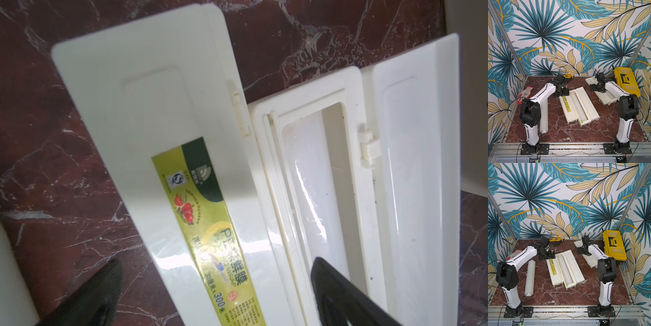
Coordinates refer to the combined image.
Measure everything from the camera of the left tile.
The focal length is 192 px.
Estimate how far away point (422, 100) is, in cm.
16.2
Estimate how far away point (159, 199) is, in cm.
10.8
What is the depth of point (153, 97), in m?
0.097
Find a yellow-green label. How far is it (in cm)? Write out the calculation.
Pixel: (180, 165)
Opposite edges: (189, 249), (235, 233)
Span in the image = √((235 - 189)² + (249 - 233)²) = 49 px
Actual span ≈ 3.0 cm
Depth = focal length · actual span / span in the image = 192 · 3.0 / 49 = 11.8 cm
